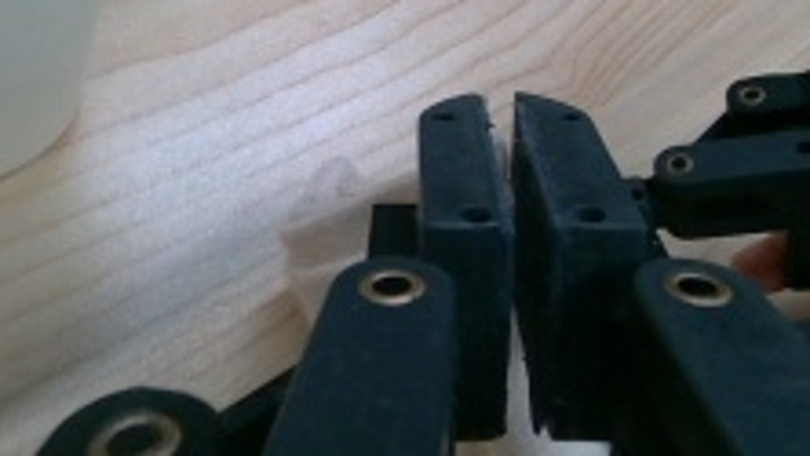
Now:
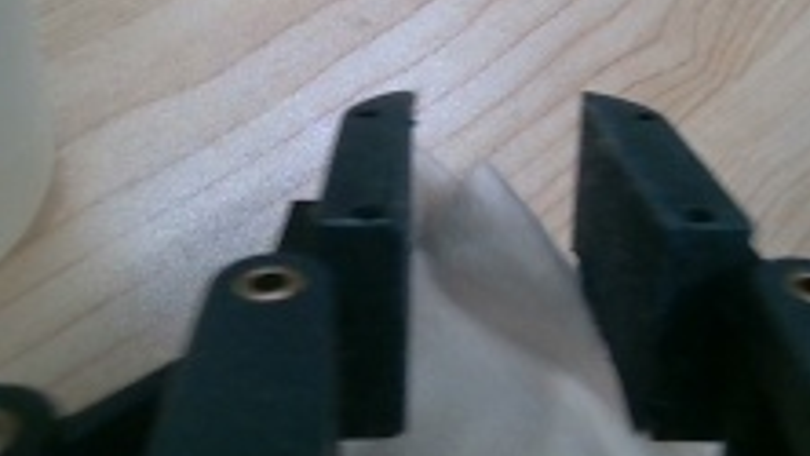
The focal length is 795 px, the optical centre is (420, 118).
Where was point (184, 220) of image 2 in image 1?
[174, 149]
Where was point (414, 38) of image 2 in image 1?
[360, 40]
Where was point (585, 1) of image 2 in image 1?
[493, 31]
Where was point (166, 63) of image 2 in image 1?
[166, 31]
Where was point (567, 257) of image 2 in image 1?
hidden
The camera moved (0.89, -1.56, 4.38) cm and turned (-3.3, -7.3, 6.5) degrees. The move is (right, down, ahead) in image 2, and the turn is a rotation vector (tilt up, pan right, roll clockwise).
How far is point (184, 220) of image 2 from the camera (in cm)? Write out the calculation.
In image 1: (174, 149)
Lens distortion: small
Corrected for the turn = (174, 149) rotated by (3.3, 7.3, -6.5) degrees = (284, 124)
Parallax in x = 284 - 184 = 100 px
Pixels from centre = 284 - 420 = -136 px
Depth = (focal length · move right - pixels from centre · move ahead) / parallax = (795 · 0.89 - (-136) · 4.38) / 100 = (707.55 - (-595.68)) / 100 = 1303.23 / 100 = 13.0 cm
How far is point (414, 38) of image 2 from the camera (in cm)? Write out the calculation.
In image 1: (360, 40)
Lens distortion: small
Corrected for the turn = (360, 40) rotated by (3.3, 7.3, -6.5) degrees = (450, -5)
Parallax in y = -5 - 38 = -43 px
Pixels from centre = -5 - 118 = -123 px
Depth = (focal length · move down - pixels from centre · move ahead) / parallax = (795 · (-1.56) - (-123) · 4.38) / (-43) = (-1240.2 - (-538.74)) / (-43) = -701.46 / (-43) = 16.3 cm
